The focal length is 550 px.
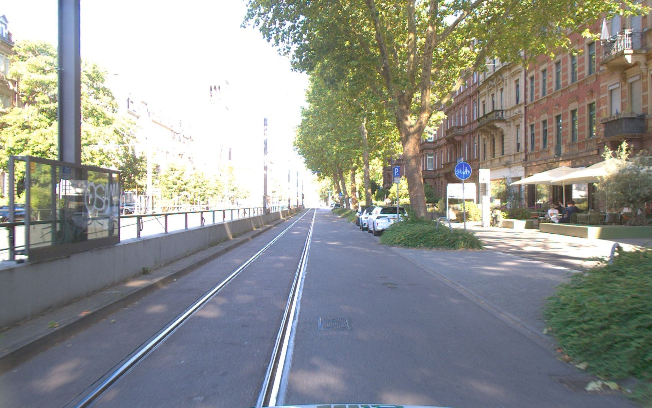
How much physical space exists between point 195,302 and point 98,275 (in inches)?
59.8

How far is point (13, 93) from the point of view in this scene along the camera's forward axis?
5464 cm

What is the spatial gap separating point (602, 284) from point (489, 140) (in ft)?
152

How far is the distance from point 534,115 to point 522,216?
11693 millimetres

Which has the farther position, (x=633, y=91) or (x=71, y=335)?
(x=633, y=91)

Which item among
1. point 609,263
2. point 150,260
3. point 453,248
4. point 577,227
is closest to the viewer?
point 609,263

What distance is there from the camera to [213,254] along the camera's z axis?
15.0 meters

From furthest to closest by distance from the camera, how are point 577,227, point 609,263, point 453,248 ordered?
point 577,227 > point 453,248 > point 609,263

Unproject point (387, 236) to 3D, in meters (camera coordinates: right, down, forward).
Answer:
(2.26, 1.35, 21.87)

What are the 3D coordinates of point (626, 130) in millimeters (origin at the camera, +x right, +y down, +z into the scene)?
(14614, -3289, 27136)

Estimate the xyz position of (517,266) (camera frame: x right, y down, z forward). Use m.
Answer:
(4.27, 1.44, 12.61)

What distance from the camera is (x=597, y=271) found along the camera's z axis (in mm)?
7130

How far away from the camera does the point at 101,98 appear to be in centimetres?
5823

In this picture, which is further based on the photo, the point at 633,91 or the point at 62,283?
the point at 633,91

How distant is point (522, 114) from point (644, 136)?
16888 mm

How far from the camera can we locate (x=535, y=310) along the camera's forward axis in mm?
7975

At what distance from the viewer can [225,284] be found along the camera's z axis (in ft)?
34.6

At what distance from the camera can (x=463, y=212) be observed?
126ft

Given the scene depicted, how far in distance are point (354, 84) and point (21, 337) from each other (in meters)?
22.0

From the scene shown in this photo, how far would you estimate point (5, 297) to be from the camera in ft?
19.3

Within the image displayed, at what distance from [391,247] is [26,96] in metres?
44.0

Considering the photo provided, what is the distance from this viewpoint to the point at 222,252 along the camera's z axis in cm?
1644

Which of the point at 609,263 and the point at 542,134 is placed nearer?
the point at 609,263
